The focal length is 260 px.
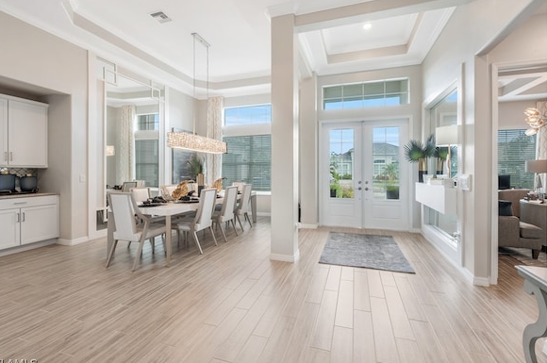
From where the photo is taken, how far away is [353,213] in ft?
18.5

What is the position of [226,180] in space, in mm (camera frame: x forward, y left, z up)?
(7818, 1414, 39)

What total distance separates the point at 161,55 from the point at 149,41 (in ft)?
2.11

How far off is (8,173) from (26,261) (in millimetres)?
1648

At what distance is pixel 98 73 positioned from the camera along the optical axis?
15.8ft

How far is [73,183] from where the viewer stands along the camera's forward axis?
4.40 m

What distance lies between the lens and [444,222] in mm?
4036

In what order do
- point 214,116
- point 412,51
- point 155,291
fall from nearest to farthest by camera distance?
point 155,291 < point 412,51 < point 214,116

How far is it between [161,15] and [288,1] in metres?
2.23

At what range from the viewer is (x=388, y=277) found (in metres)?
3.04

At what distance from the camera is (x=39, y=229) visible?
164 inches

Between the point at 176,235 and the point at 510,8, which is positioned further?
the point at 176,235

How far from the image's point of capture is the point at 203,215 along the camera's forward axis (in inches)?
157

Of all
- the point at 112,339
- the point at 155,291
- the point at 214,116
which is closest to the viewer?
the point at 112,339

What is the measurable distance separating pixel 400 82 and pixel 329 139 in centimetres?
186

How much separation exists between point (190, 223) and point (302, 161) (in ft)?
9.27

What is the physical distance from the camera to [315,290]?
2.72 m

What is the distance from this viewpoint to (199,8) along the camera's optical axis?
3.97m

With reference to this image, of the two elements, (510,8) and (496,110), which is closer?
(510,8)

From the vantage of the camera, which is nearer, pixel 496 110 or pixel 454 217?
pixel 496 110

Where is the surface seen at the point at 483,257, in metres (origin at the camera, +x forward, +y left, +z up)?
(2.85, -2.33, -0.84)

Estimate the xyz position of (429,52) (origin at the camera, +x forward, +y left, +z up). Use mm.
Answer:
(4572, -2842, 2353)

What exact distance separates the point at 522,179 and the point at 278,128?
654 centimetres
